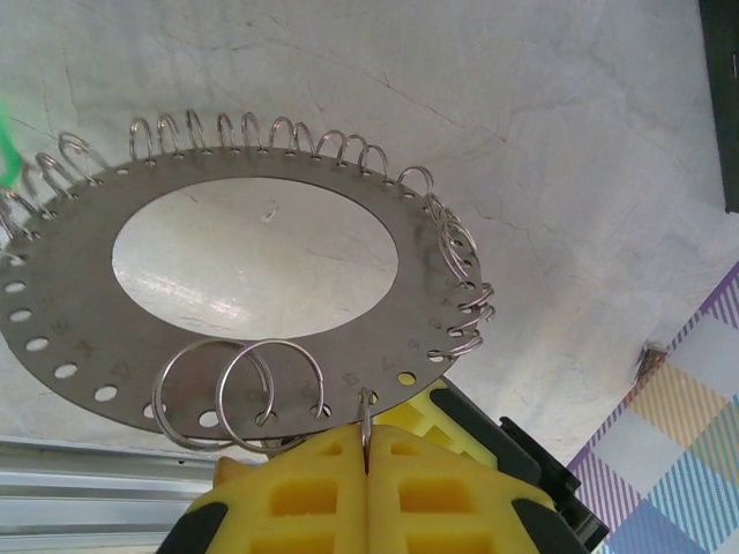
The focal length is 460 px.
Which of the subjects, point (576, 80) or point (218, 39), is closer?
point (218, 39)

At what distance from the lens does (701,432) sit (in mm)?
611

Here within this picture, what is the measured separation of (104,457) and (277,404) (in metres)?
0.222

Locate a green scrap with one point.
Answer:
(5, 139)

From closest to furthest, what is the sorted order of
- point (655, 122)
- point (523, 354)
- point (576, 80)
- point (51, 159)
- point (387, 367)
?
point (387, 367), point (51, 159), point (576, 80), point (655, 122), point (523, 354)

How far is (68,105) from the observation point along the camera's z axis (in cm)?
17.6

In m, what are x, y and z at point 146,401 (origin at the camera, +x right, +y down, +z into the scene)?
(-0.048, 0.027, 0.099)

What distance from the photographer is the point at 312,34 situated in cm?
20.6

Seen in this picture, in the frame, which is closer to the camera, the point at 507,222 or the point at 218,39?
the point at 218,39

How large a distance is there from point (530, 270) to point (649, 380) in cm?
44.7

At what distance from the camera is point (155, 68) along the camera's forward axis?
18.4 cm

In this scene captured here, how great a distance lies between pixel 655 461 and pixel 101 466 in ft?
2.276

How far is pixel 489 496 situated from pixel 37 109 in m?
0.203

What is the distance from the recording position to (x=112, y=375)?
10.0cm

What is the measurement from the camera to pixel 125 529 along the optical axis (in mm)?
295

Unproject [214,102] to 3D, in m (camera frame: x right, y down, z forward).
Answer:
(-0.066, -0.078, 0.200)

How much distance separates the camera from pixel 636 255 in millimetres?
448

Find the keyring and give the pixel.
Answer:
[92,271]

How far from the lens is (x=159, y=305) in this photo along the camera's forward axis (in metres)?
0.233
